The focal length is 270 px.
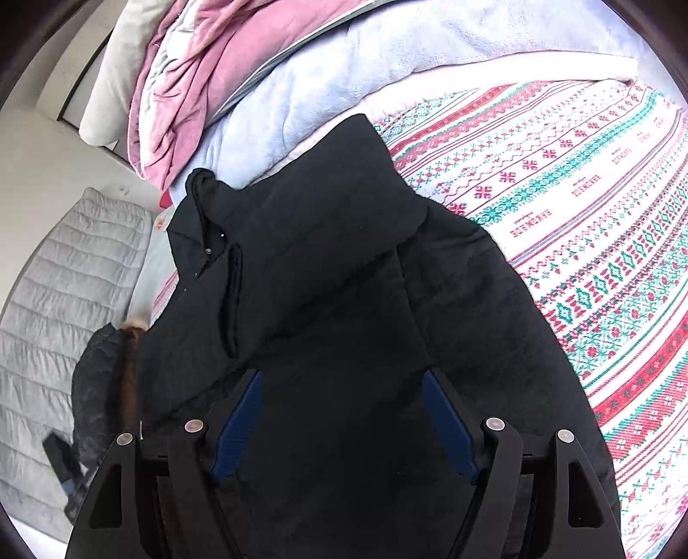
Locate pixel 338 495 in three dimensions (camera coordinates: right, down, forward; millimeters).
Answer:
(-5, 137, 149)

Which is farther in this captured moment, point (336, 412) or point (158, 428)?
point (158, 428)

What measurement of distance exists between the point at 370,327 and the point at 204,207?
347 mm

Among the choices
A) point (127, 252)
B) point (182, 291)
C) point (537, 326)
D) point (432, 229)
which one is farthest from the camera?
point (127, 252)

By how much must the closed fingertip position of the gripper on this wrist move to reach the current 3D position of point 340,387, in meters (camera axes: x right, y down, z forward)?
(-0.005, 0.027, 0.056)

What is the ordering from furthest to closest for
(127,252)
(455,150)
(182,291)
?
(127,252), (182,291), (455,150)

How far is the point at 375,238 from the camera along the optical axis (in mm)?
205

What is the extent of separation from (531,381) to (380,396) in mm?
95

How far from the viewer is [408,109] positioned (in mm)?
275

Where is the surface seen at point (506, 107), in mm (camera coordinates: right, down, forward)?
(184, -221, 200)

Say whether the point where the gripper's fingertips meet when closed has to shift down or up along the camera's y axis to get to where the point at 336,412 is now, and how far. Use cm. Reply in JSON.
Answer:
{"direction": "down", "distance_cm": 4.4}

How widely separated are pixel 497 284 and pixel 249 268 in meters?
0.257

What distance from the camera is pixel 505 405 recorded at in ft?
0.364

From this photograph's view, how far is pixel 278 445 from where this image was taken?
0.197 m

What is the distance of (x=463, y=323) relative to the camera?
0.470 ft

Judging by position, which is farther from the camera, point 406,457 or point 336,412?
point 336,412

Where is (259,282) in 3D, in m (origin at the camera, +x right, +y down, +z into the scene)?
(-0.092, -0.019, 0.274)

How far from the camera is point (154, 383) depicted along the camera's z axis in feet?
1.220

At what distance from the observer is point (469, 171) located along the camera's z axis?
0.206 m

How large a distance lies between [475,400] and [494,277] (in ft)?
0.236

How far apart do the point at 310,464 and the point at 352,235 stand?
188 millimetres

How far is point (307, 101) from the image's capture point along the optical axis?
0.281 meters

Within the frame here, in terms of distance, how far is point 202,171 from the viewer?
35.2 centimetres

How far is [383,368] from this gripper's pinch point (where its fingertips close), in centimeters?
4.8

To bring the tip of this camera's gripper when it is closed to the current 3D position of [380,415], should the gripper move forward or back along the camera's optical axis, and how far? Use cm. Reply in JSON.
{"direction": "forward", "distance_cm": 3.0}

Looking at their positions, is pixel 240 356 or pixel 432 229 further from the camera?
pixel 240 356

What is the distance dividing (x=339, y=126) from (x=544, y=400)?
34.5 cm
